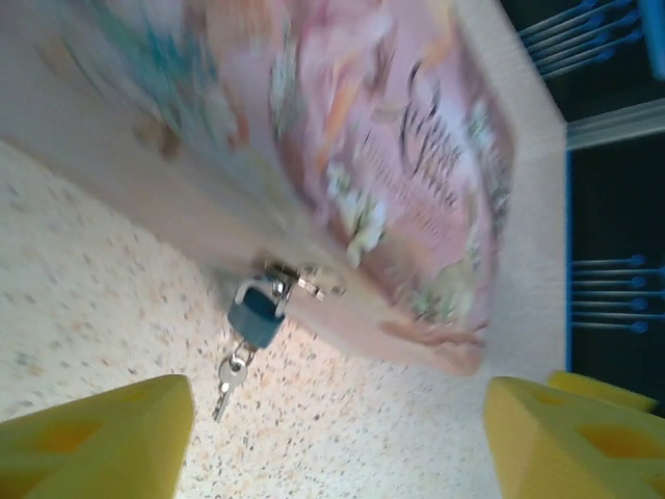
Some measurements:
Q1. Which sideways direction, left or right, would bring the gripper nearer to the key @ [227, 384] as the camera sees it?
A1. left

Q2. If the robot turns its camera a little to the left, does the key @ [227, 384] move toward the middle of the view?
A2. yes

